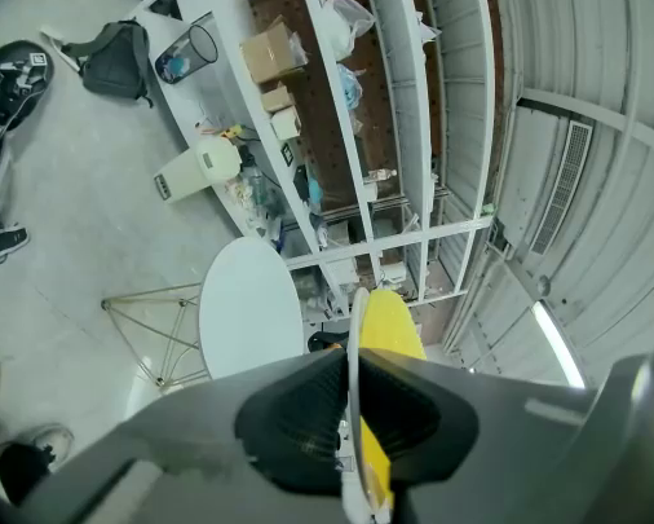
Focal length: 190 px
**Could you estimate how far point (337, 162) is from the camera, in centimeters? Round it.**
155 centimeters or so.

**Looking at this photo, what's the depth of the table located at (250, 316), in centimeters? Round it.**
Roughly 51 centimeters.

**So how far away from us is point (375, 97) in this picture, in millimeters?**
1165 millimeters, roughly.

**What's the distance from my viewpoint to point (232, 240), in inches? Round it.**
I'd say 54 inches.

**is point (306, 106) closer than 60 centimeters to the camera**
No

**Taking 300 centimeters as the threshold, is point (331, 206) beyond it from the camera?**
No

